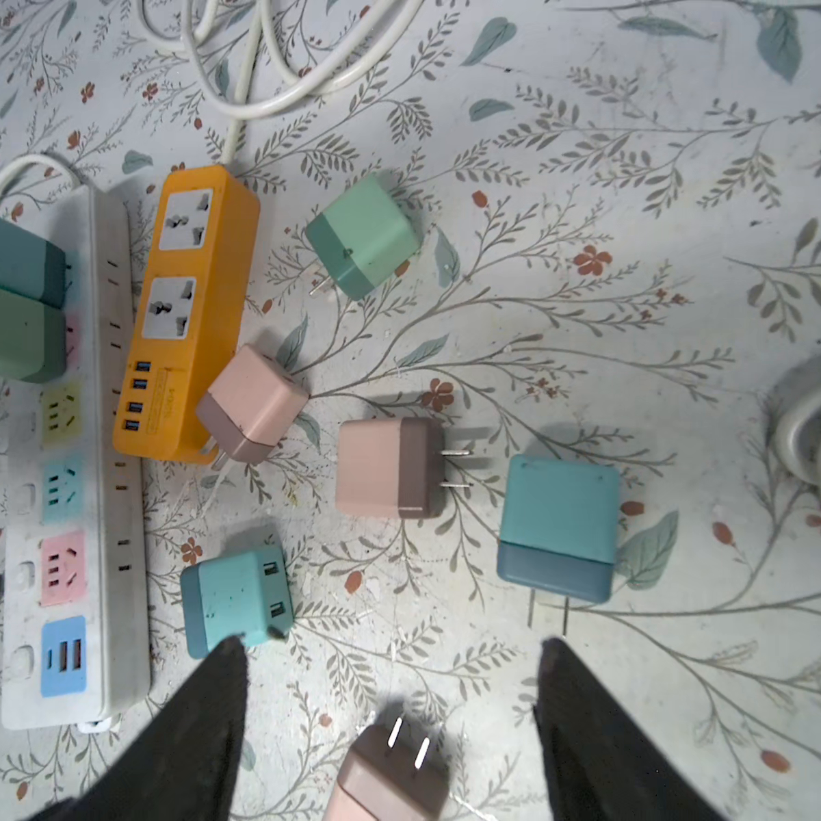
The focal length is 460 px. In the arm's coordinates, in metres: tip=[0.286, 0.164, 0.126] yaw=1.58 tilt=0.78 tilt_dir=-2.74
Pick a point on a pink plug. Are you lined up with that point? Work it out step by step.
Pink plug: pixel (391, 775)
Spot straight below the gripper: (491, 592)
Offset right in the image ~ -0.038 m
Offset up in the image ~ -0.064 m
Image right, in the arm's axes = (cos(yaw), sin(yaw)) = (cos(1.58), sin(1.58)) = (-0.009, 1.000)
Image up, in the arm's axes = (-sin(yaw), cos(yaw)) = (-1.000, -0.009)
Move = offset right * image right + offset up * image up = -0.038 * (-0.009, 1.000) + (-0.064) * (-1.000, -0.009) = (0.064, -0.037) m
Goal = tip + move = (0.286, 0.164) + (0.064, -0.037) = (0.350, 0.127) m
Distance to move = sqrt(0.064**2 + (-0.037)**2) = 0.074 m
Lined up (within 0.02 m)? 0.074 >= 0.02, so no
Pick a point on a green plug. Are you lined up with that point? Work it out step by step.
Green plug: pixel (9, 334)
Spot straight below the gripper: (491, 592)
Offset right in the image ~ -0.249 m
Offset up in the image ~ 0.120 m
Image right, in the arm's axes = (cos(yaw), sin(yaw)) = (cos(1.58), sin(1.58)) = (-0.009, 1.000)
Image up, in the arm's axes = (-sin(yaw), cos(yaw)) = (-1.000, -0.009)
Move = offset right * image right + offset up * image up = -0.249 * (-0.009, 1.000) + 0.120 * (-1.000, -0.009) = (-0.118, -0.250) m
Goal = tip + move = (0.286, 0.164) + (-0.118, -0.250) = (0.168, -0.086) m
Distance to move = sqrt((-0.118)**2 + (-0.250)**2) = 0.276 m
Lined up (within 0.02 m)? 0.276 >= 0.02, so no
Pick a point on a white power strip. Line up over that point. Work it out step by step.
White power strip: pixel (72, 455)
Spot straight below the gripper: (491, 592)
Offset right in the image ~ -0.233 m
Offset up in the image ~ 0.061 m
Image right, in the arm's axes = (cos(yaw), sin(yaw)) = (cos(1.58), sin(1.58)) = (-0.009, 1.000)
Image up, in the arm's axes = (-sin(yaw), cos(yaw)) = (-1.000, -0.009)
Move = offset right * image right + offset up * image up = -0.233 * (-0.009, 1.000) + 0.061 * (-1.000, -0.009) = (-0.059, -0.234) m
Goal = tip + move = (0.286, 0.164) + (-0.059, -0.234) = (0.227, -0.070) m
Distance to move = sqrt((-0.059)**2 + (-0.234)**2) = 0.241 m
Lined up already (within 0.02 m)? 0.241 >= 0.02, so no
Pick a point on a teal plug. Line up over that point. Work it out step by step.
Teal plug: pixel (9, 258)
Spot straight below the gripper: (491, 592)
Offset right in the image ~ -0.258 m
Offset up in the image ~ 0.163 m
Image right, in the arm's axes = (cos(yaw), sin(yaw)) = (cos(1.58), sin(1.58)) = (-0.009, 1.000)
Image up, in the arm's axes = (-sin(yaw), cos(yaw)) = (-1.000, -0.009)
Move = offset right * image right + offset up * image up = -0.258 * (-0.009, 1.000) + 0.163 * (-1.000, -0.009) = (-0.161, -0.259) m
Goal = tip + move = (0.286, 0.164) + (-0.161, -0.259) = (0.125, -0.095) m
Distance to move = sqrt((-0.161)**2 + (-0.259)**2) = 0.305 m
Lined up already (within 0.02 m)? 0.305 >= 0.02, so no
